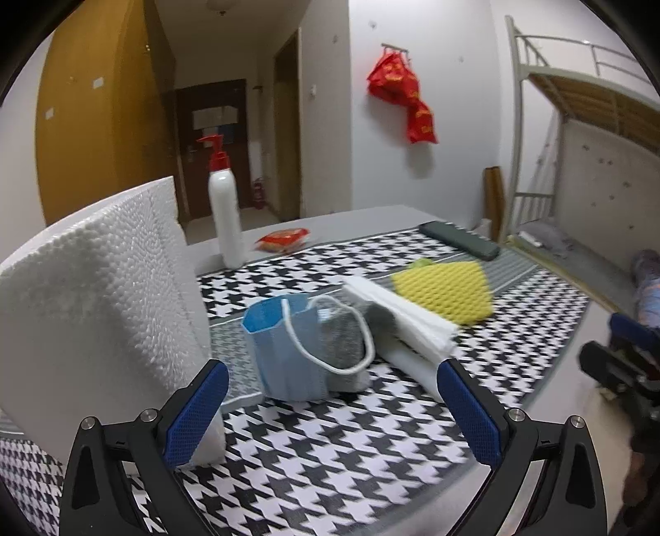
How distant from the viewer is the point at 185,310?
0.161 metres

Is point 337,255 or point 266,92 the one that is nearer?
point 337,255

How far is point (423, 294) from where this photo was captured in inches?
9.64

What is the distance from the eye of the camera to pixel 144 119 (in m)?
1.187

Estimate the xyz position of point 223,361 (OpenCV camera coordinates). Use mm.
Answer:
(-101, 69, 215)

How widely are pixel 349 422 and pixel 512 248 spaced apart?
145.4cm

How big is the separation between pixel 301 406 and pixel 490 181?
7.850ft

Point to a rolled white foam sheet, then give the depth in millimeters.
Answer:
(413,326), 199 millimeters

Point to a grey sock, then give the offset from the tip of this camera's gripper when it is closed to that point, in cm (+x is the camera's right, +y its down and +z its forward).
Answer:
(347, 342), offset (1.0, 0.1, 2.8)

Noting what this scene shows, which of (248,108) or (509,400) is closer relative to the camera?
(509,400)

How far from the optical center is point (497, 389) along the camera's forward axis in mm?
174

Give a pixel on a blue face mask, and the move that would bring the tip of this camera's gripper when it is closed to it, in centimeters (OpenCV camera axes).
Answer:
(285, 351), offset (-2.5, 0.0, 0.5)

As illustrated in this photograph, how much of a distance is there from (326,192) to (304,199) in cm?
47.4

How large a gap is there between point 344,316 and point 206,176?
3.834m

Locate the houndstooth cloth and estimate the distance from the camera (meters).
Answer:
(330, 454), 0.144 meters

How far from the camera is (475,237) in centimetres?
43.6

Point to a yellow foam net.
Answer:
[446,293]

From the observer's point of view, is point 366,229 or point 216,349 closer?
point 216,349

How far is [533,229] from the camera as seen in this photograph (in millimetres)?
1177

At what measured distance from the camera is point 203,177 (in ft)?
10.166

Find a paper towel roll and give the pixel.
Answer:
(95, 297)

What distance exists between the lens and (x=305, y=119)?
5.412 ft

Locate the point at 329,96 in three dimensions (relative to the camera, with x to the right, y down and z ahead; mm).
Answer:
(-17, -1198, 1271)
